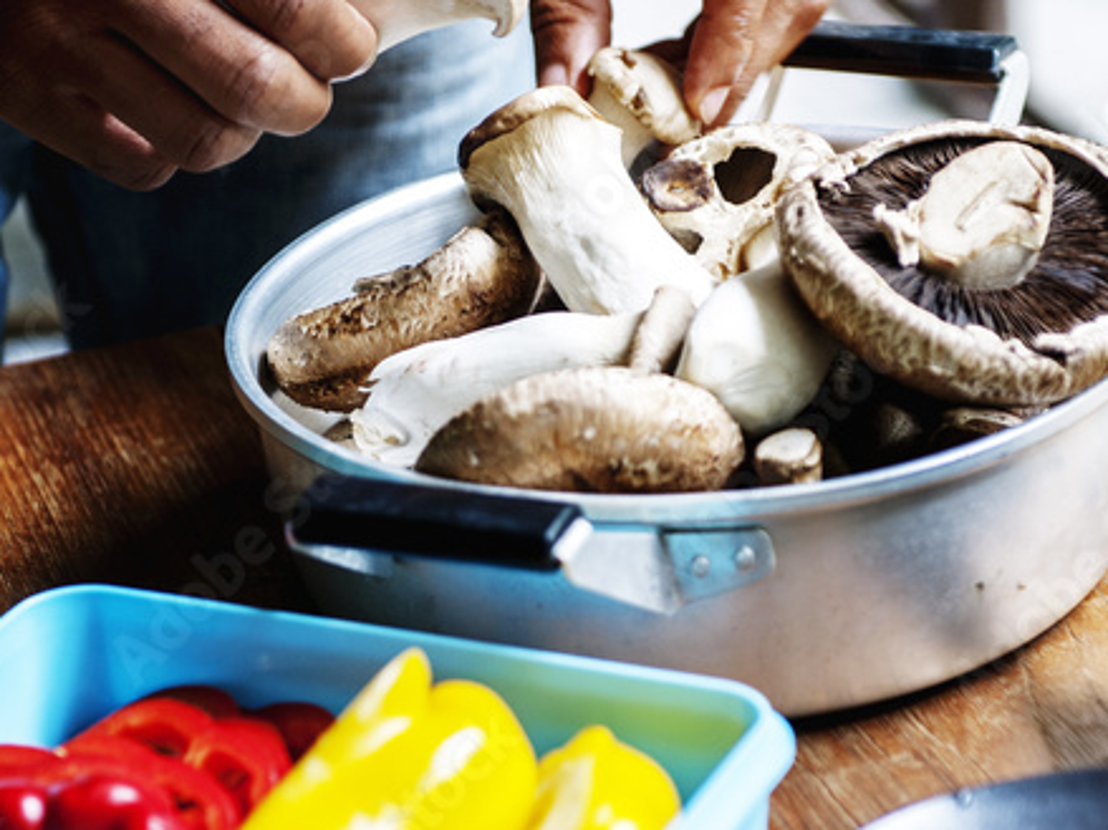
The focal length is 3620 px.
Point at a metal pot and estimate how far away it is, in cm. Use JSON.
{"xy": [695, 553], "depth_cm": 106.7}
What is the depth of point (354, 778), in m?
0.971
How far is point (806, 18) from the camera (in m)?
1.307
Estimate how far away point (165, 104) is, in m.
1.263
